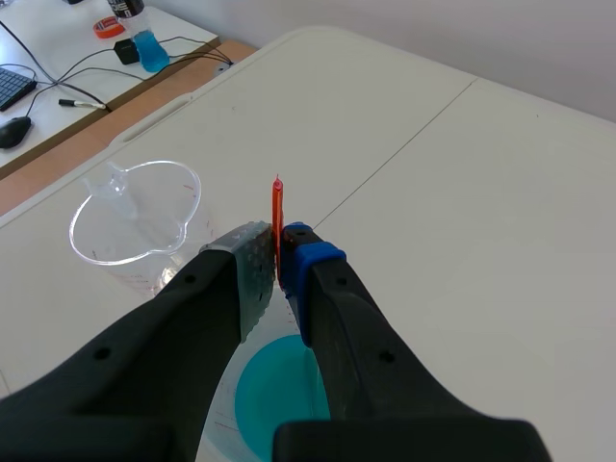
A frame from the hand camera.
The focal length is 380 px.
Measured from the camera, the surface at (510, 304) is 0.281 m away.
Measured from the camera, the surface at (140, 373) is 0.065 m away.
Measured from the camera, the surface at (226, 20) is 0.951 m away.
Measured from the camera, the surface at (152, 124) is 0.472 m away.
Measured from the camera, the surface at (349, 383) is 0.067 m away.
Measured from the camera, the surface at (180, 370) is 0.077 m away.
